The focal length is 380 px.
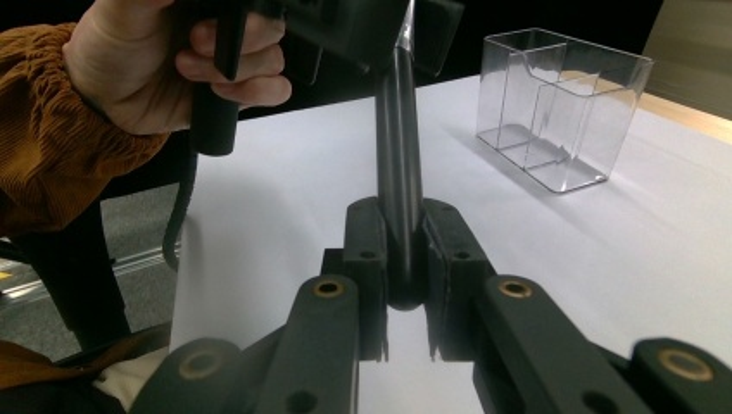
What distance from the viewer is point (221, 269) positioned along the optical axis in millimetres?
275

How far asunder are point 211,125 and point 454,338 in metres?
0.170

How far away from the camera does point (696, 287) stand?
225 millimetres

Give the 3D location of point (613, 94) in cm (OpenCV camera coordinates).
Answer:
(17.6, -8.0, 26.3)

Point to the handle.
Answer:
(397, 130)

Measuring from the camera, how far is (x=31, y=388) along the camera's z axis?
11.00 inches

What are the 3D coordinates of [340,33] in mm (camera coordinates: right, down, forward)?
(-7, -50, 107)

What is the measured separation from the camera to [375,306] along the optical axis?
78 millimetres

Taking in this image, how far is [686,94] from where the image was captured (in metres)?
1.304

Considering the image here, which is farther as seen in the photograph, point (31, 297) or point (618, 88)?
point (31, 297)

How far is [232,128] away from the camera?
20.3cm

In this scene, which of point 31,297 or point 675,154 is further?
point 31,297

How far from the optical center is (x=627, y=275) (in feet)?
0.778

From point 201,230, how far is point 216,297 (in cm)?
8.3

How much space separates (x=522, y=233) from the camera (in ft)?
0.905

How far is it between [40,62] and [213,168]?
19.1 cm

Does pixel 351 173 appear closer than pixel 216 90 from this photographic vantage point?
No

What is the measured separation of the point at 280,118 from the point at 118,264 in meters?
1.181
